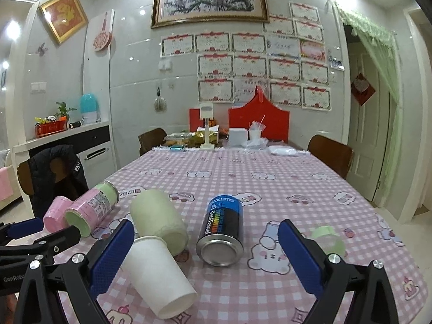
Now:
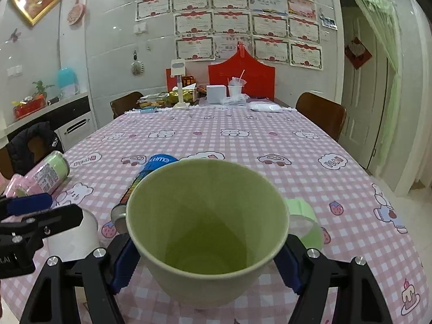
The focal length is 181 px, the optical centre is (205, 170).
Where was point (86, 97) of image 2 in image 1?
[107, 127]
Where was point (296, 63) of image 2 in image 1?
[307, 106]
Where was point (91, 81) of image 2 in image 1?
[112, 111]
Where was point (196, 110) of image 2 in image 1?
[223, 153]
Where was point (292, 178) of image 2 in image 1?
[315, 213]
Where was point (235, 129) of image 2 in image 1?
[263, 172]
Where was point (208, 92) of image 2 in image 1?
[231, 135]
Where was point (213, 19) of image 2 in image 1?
[233, 63]
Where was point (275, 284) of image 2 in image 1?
hidden
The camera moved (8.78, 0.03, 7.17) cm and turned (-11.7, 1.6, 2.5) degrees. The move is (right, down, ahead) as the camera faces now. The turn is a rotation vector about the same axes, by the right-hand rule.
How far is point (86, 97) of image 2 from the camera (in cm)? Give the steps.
Match in image 1: (107, 127)
Lens distortion: too large to triangulate
Depth by eye ≈ 123.4 cm
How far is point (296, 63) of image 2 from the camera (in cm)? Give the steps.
Match in image 1: (307, 106)
Lens distortion: too large to triangulate
Depth by eye ≈ 102.3 cm
